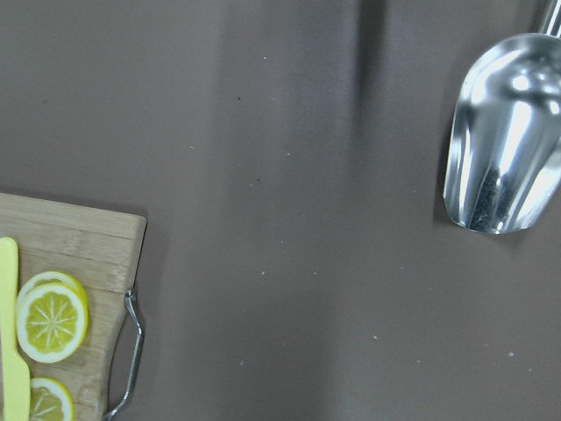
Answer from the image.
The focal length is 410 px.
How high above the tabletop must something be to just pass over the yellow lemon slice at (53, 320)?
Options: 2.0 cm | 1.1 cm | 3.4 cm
3.4 cm
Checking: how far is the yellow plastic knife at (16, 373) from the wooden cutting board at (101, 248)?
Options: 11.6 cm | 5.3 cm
11.6 cm
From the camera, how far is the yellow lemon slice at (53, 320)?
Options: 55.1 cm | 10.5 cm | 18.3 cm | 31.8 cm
31.8 cm
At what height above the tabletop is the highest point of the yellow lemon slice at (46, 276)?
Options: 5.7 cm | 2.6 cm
2.6 cm
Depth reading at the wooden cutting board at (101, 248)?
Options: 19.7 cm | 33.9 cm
33.9 cm
